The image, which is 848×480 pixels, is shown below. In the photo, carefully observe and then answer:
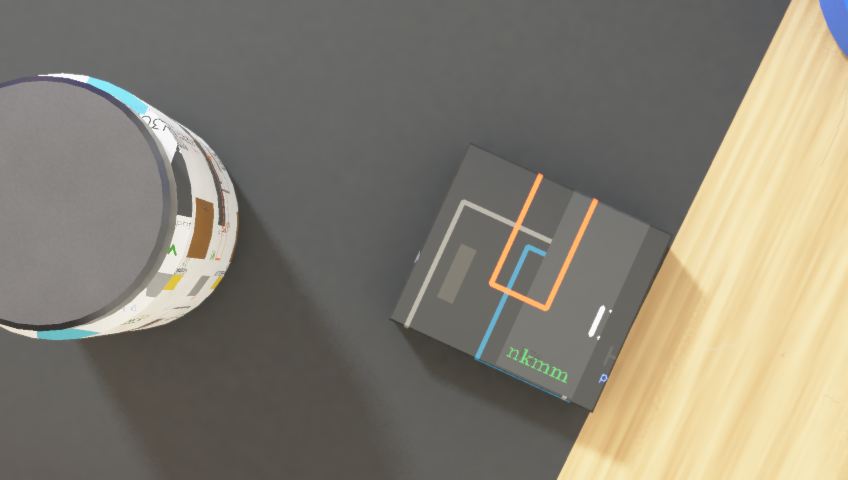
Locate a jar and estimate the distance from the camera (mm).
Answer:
[104,211], 407 mm

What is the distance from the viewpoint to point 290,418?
0.528 m

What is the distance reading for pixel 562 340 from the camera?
0.500 m

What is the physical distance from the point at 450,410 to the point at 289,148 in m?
0.126

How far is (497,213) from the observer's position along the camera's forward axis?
50.2cm

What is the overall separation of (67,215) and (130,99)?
0.151 feet

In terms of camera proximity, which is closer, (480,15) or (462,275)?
(462,275)

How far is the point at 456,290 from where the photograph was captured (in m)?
0.501

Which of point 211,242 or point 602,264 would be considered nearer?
point 211,242

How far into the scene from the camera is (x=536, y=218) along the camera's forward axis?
1.645 ft

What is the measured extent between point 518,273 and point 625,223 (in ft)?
0.150

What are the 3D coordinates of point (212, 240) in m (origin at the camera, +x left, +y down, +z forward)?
(0.077, 0.000, 0.471)

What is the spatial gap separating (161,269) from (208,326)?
0.361ft

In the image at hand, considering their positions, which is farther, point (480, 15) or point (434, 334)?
point (480, 15)

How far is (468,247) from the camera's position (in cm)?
50.1

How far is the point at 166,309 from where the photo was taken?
18.39 inches

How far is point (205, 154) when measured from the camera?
0.488 meters

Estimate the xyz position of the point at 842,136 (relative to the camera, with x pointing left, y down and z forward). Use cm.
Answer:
(-17.1, -4.2, 53.0)
